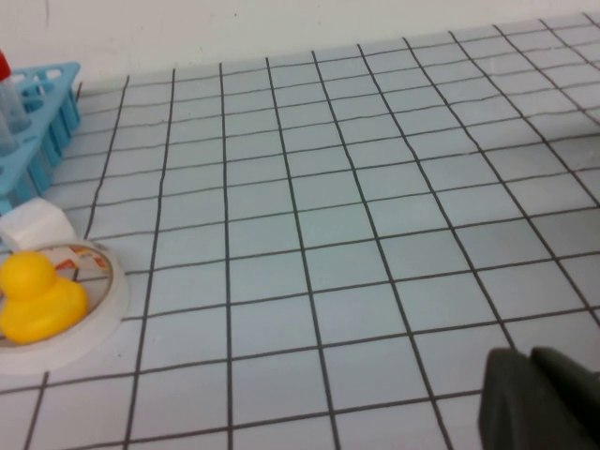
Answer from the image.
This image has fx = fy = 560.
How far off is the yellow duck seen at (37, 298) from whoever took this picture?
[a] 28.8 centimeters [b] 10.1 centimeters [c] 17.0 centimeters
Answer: a
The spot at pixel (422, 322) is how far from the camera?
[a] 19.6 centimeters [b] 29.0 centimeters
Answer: b
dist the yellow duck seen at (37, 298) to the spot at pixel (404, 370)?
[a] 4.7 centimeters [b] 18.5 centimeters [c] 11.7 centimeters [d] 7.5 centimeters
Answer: b
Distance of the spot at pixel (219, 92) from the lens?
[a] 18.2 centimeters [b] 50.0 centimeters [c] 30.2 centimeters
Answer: b
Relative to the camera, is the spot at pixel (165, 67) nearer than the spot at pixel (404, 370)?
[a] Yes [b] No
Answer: b
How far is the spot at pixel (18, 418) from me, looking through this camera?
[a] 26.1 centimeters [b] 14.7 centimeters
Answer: a
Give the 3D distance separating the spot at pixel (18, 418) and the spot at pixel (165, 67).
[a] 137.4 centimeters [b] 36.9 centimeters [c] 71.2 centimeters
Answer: b
